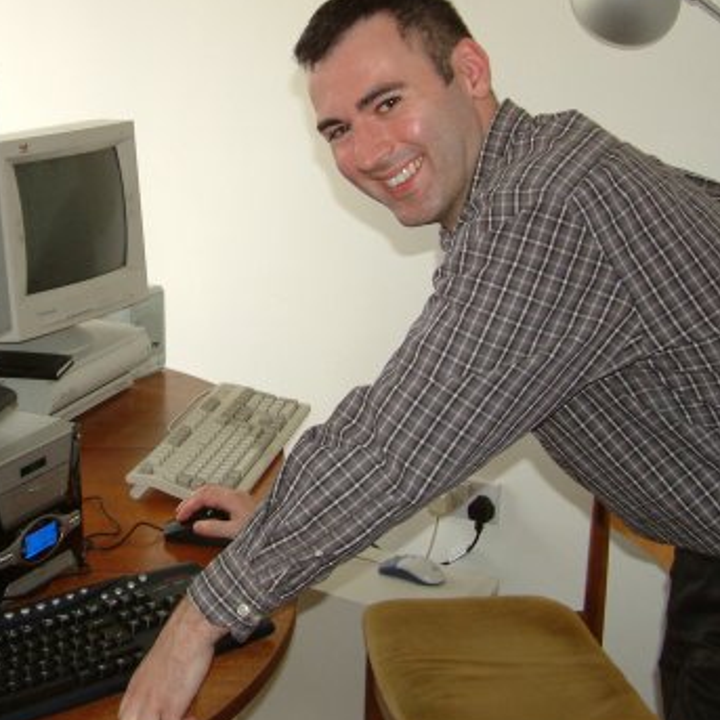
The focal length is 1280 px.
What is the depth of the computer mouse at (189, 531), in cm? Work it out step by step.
Opposite edges: (164, 538), (227, 540)
Actual size ≈ 8.3 cm
Size in the image = √((227 − 164)² + (540 − 538)²) = 63 px
Distance from the camera = focal length × actual size ÷ size in the image = 1280 × 8.3 ÷ 63 = 168.6 cm
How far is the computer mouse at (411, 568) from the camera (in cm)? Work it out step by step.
Opposite edges: (379, 564), (445, 580)
Actual size ≈ 13.6 cm
Size in the image = √((445 − 379)² + (580 − 564)²) = 68 px
Distance from the camera = focal length × actual size ÷ size in the image = 1280 × 13.6 ÷ 68 = 256.0 cm
